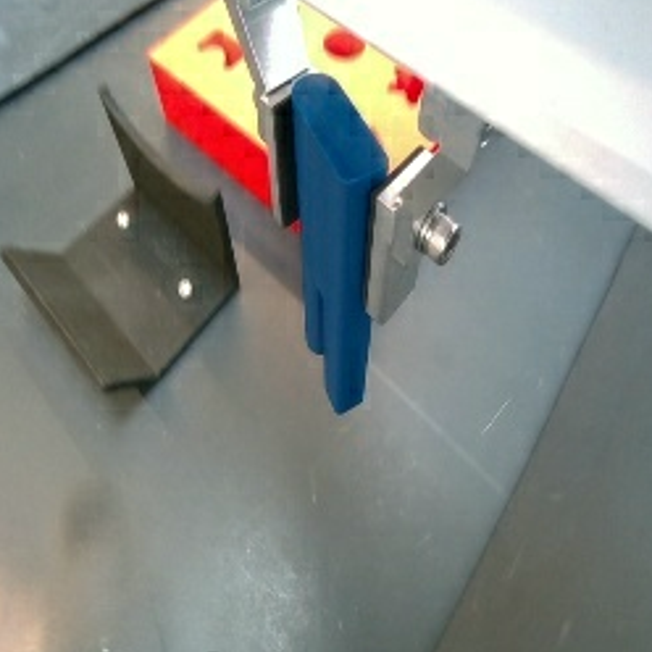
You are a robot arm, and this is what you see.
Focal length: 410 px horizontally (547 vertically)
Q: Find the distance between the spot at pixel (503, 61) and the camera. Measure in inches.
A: around 2.7 in
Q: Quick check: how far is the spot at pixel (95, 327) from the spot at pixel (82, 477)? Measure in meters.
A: around 0.072 m
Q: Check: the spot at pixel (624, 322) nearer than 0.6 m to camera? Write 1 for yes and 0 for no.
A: 1
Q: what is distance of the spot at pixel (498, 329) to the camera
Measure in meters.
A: around 0.295 m
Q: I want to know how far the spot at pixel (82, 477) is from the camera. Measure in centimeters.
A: around 25.1 cm
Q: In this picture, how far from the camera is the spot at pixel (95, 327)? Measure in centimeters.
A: around 27.0 cm
